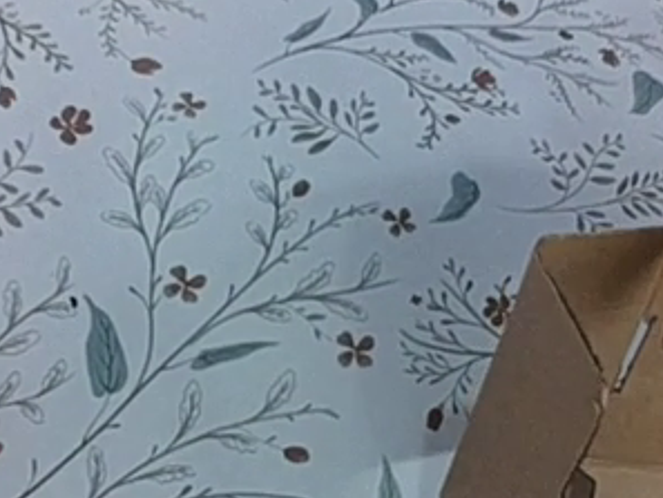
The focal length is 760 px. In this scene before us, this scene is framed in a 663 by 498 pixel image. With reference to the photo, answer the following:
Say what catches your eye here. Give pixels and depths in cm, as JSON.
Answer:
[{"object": "side wall", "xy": [514, 438], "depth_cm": 18.3}, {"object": "floral cloth", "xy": [101, 257], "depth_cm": 25.6}]

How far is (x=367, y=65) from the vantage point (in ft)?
1.041

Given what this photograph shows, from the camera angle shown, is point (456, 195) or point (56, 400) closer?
point (56, 400)

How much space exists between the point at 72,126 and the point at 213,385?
114mm

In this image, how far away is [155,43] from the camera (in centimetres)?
30.1

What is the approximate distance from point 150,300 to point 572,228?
169mm

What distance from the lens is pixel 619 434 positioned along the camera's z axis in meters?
0.231

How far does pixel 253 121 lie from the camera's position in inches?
11.53

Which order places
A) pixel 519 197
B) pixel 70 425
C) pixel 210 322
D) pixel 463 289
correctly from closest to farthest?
pixel 70 425
pixel 210 322
pixel 463 289
pixel 519 197

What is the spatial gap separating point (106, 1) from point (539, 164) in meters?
0.197

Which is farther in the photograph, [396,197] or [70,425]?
[396,197]

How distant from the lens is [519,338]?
0.186m

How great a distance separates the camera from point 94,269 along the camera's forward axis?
0.832 feet

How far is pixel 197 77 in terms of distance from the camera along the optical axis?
298 mm

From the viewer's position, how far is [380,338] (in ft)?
0.862

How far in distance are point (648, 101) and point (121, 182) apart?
24.8 cm

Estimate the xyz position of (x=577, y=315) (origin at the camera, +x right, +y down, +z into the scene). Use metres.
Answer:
(0.056, 0.015, 0.168)

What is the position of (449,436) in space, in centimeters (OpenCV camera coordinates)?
(4.0, 6.4, 25.2)
